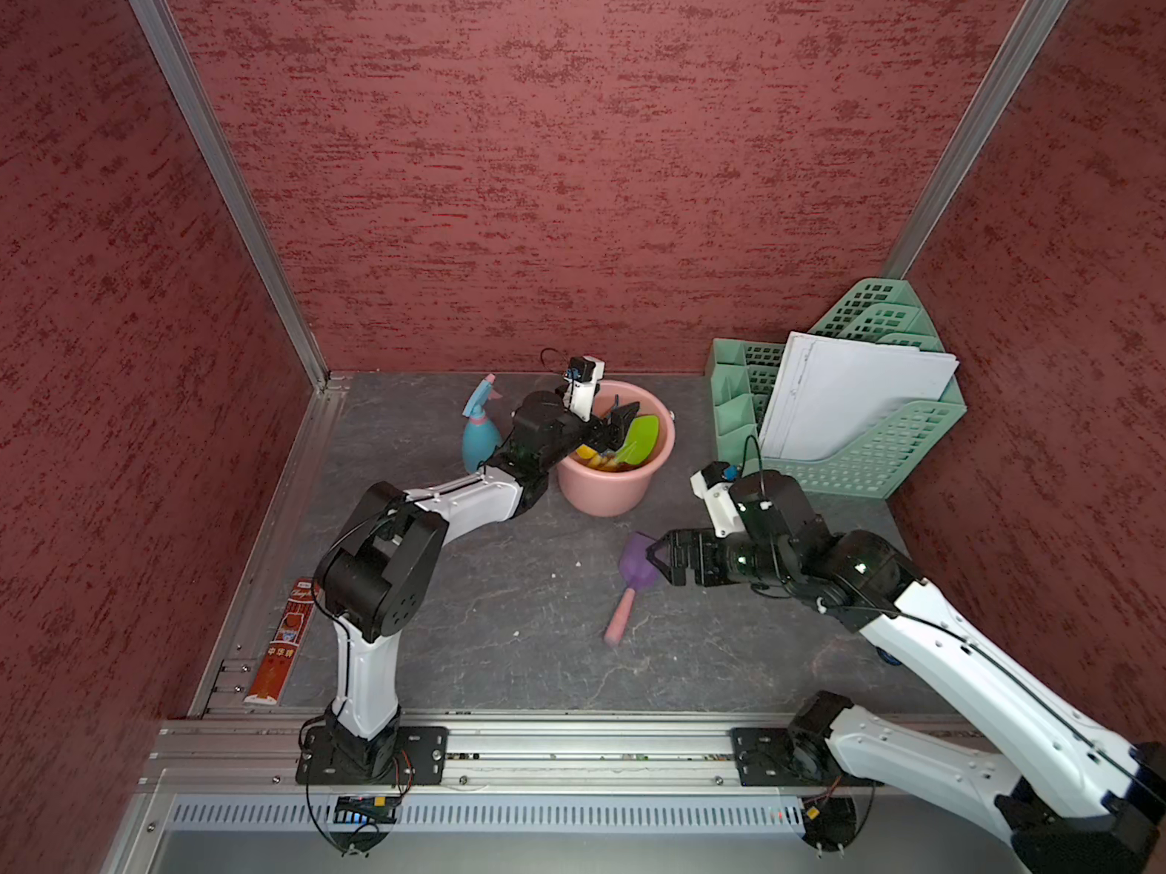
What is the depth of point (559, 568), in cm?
93.7
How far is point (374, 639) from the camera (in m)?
0.525
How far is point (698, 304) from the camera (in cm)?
112.3
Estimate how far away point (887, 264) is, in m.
1.028
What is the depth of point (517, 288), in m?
1.084
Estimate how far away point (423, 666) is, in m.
0.835
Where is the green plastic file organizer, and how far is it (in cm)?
(854, 407), 93.3 cm
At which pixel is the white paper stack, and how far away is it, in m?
(820, 394), 0.925 m
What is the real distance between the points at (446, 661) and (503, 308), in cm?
68.1
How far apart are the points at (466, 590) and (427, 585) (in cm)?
38.3
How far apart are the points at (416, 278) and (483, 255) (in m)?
0.147
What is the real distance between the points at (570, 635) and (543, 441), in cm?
34.7
